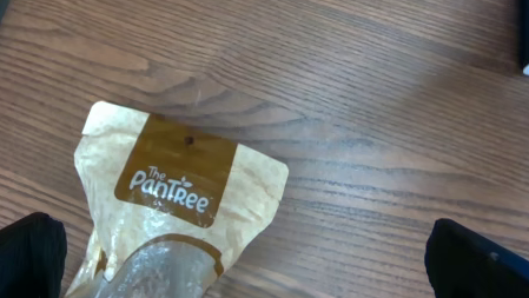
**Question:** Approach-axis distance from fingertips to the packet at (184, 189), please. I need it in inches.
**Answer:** around 5.1 in

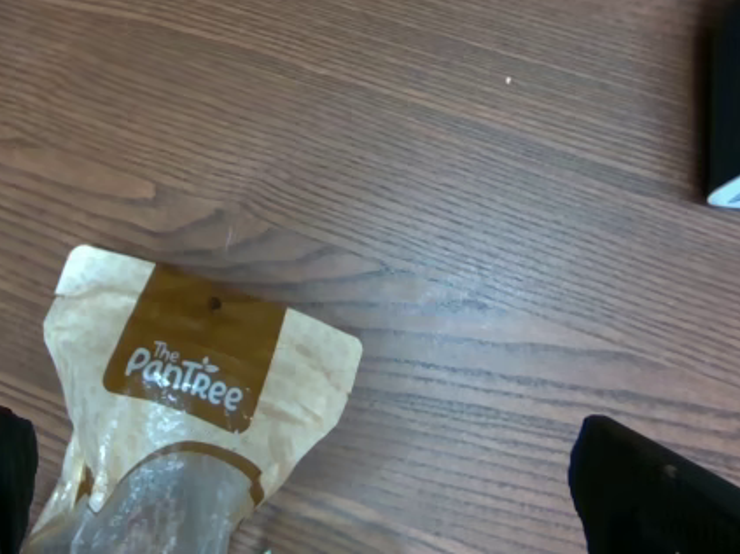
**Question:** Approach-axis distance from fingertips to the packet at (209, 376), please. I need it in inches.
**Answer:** around 5.1 in

